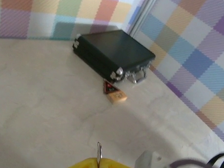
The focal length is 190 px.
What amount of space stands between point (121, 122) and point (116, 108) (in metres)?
0.05

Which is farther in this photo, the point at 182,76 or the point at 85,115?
the point at 182,76

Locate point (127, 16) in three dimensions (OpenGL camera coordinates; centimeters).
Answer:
(6.7, 30.6, -89.9)

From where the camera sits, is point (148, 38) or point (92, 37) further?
point (148, 38)

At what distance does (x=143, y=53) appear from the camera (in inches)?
30.26

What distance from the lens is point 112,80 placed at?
616mm

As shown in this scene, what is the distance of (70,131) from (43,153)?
0.276ft

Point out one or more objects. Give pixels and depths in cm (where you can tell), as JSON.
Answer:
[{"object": "keyring", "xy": [98, 153]}, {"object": "black case", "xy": [112, 52], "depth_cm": 66.0}]

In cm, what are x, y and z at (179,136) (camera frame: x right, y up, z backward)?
(20.6, -15.9, -58.9)

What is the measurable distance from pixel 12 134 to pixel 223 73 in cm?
73.0

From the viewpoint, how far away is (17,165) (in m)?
0.31

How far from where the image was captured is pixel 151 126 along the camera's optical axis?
0.56 metres

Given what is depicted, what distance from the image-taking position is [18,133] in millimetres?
357

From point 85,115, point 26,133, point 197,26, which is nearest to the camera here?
point 26,133

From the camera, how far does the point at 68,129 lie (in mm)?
419

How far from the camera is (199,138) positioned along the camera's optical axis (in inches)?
24.66

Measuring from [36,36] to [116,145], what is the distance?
0.47 meters

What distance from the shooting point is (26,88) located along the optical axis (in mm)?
453
